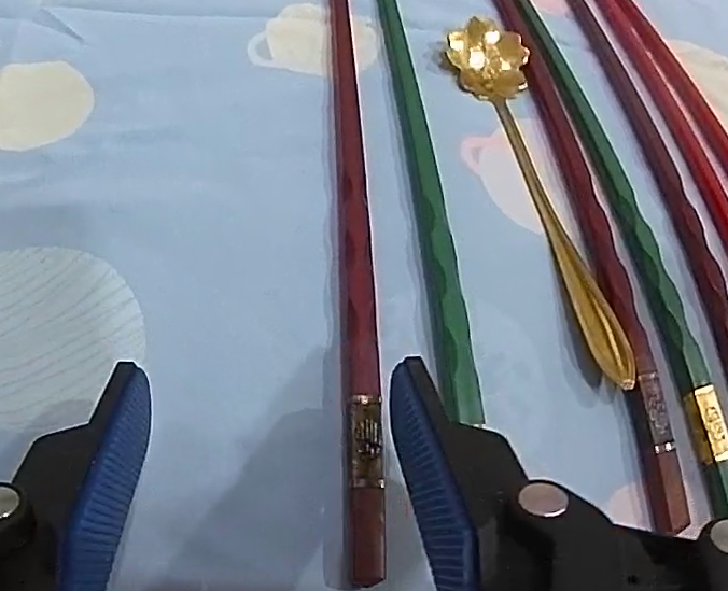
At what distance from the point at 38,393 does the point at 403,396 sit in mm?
78

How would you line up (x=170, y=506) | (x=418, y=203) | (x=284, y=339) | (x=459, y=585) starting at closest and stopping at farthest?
(x=459, y=585), (x=170, y=506), (x=284, y=339), (x=418, y=203)

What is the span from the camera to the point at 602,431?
15.3 centimetres

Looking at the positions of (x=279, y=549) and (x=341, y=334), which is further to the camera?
(x=341, y=334)

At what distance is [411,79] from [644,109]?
0.08 m

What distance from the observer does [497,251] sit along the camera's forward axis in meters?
0.17

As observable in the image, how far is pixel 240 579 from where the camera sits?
0.408 ft

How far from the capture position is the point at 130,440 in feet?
0.34

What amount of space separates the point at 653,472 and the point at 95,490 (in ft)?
0.41

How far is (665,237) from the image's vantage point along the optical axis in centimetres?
18.3

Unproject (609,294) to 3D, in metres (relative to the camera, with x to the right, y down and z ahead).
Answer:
(0.065, 0.001, 0.168)

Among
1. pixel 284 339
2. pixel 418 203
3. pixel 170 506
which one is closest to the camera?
pixel 170 506

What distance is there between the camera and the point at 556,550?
75 millimetres

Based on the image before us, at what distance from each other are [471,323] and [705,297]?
7.4 centimetres

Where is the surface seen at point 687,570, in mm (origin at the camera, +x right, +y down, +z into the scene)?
(44, 38, 77)

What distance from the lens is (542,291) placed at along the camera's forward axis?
16.7 centimetres

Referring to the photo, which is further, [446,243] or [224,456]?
[446,243]

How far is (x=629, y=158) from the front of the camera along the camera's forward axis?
19.4cm

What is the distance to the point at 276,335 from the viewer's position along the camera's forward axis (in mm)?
149

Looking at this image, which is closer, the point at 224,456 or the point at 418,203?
the point at 224,456

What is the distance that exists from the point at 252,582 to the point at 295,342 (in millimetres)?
54

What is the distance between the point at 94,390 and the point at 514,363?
9.7 centimetres

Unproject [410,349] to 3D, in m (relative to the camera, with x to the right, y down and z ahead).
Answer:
(0.011, 0.013, 0.153)
